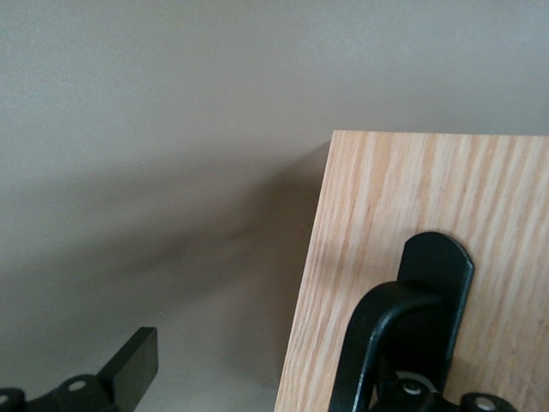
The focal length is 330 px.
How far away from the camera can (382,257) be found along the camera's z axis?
6.32 inches

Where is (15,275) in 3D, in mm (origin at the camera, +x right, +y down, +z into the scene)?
(-216, 54, 273)

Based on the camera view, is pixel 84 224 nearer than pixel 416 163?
No

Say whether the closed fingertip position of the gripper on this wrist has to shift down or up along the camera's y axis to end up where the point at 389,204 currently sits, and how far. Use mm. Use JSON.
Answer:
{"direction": "up", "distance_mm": 55}

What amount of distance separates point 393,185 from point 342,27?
27.3cm

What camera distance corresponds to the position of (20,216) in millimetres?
264

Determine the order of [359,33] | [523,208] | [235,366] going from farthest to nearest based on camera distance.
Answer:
[235,366], [359,33], [523,208]

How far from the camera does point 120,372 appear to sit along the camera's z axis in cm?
11.2

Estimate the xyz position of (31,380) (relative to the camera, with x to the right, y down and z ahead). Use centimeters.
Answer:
(-22.0, 15.2, 29.8)

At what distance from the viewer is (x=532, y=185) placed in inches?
4.64

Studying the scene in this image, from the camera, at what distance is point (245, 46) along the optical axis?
0.32 metres

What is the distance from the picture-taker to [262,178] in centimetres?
36.0

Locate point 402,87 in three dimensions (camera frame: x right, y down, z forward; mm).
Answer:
(161, -156, 423)

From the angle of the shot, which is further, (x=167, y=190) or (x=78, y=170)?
(x=167, y=190)

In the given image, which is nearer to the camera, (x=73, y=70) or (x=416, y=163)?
(x=416, y=163)

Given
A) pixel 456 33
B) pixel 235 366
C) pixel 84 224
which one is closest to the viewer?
pixel 84 224

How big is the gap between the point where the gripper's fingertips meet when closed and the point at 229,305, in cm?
22.7

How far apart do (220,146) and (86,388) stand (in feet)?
0.84

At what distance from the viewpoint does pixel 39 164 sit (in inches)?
10.32

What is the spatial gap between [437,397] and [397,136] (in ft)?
0.37

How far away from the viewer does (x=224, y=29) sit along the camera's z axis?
0.30 m

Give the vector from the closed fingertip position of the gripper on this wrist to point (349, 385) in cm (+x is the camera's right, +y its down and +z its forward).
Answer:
(4.1, 1.6, -3.4)

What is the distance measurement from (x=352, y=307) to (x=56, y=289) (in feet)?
0.86

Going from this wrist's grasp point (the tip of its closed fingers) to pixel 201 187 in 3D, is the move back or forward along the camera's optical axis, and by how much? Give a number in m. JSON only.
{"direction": "forward", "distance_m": 0.166}

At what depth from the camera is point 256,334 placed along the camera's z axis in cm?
40.8

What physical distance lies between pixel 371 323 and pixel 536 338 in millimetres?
54
